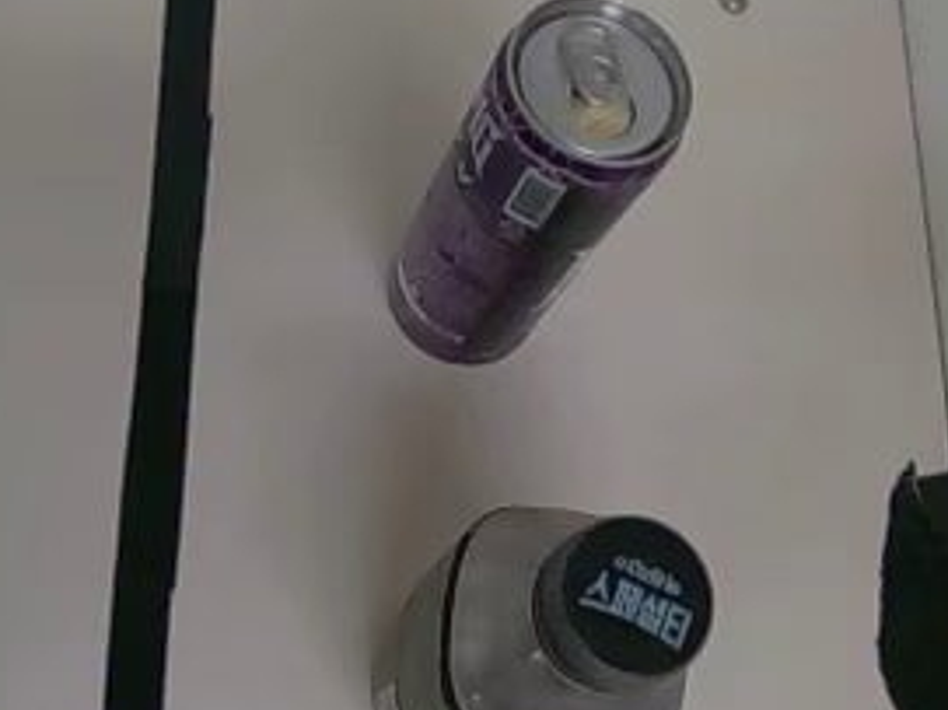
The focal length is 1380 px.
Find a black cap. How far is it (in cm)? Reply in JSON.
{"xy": [624, 592], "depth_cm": 31.8}
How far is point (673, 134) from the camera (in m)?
0.384
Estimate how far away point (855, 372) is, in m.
0.559
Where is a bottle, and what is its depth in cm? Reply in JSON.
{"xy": [547, 645], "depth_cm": 32.1}
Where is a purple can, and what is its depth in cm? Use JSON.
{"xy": [575, 120], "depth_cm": 37.6}
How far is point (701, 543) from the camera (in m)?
0.513
